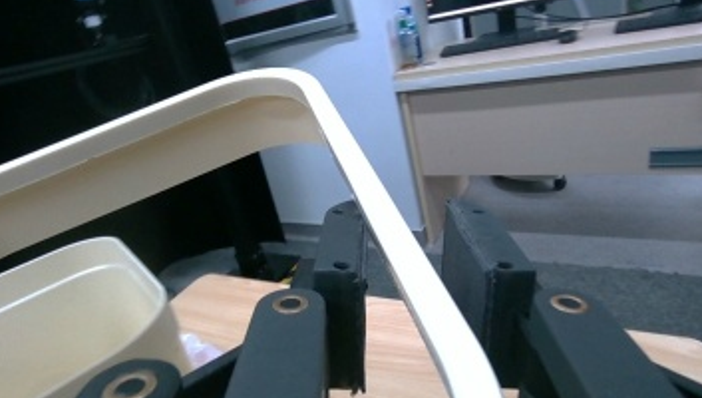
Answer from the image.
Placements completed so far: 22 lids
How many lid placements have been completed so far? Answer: 22 lids
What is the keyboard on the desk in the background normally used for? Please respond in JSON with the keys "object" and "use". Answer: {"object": "keyboard", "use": "typing text and commands into a computer"}
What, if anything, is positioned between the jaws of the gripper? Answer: The rim of a cream plastic lid or frame
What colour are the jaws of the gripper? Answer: The jaws of the gripper are black.
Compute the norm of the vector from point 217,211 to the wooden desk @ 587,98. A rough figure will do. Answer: The vector from point 217,211 to the wooden desk @ 587,98 has a length of 1.4 m.
